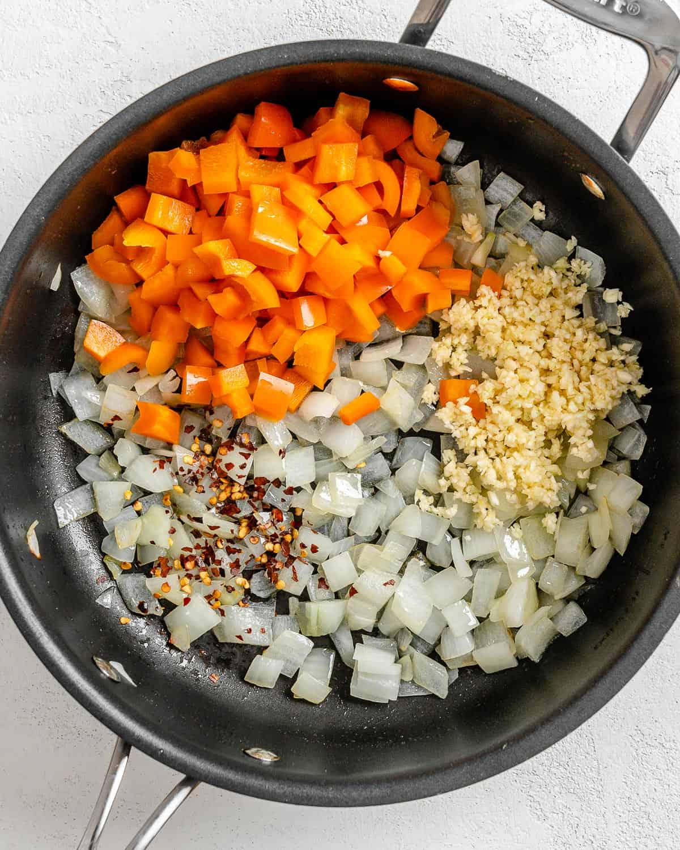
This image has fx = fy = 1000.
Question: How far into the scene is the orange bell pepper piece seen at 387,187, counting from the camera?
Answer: Roughly 39.5 cm.

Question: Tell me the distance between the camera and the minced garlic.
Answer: That's 39.8 cm.

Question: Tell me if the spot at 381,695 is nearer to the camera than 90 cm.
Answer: yep

